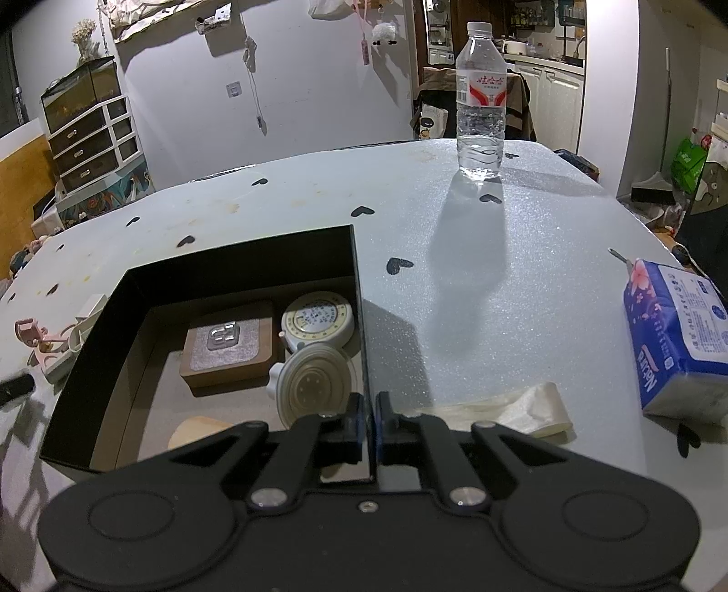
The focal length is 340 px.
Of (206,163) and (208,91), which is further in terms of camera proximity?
(206,163)

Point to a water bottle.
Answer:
[480, 100]

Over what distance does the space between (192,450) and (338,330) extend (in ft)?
0.535

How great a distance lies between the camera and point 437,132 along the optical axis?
1.080 meters

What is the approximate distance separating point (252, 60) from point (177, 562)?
1355 mm

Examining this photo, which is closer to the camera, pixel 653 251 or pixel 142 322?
pixel 142 322

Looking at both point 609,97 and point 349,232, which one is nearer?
point 349,232

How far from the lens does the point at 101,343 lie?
187 mm

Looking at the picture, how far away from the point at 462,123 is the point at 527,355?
33.4cm

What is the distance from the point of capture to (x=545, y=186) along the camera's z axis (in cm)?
40.2

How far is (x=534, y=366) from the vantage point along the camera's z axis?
0.692 ft

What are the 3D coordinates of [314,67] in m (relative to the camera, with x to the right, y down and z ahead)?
(-0.205, -0.886, 0.963)

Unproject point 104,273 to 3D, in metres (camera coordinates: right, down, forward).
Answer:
(-0.378, -0.058, 0.367)

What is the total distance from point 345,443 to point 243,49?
4.400 feet

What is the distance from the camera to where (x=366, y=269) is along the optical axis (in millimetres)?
300

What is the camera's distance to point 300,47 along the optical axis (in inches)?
35.48

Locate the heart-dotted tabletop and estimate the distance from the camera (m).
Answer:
[455,282], 0.278 m

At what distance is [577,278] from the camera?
0.269 metres

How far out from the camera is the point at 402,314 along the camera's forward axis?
257 millimetres
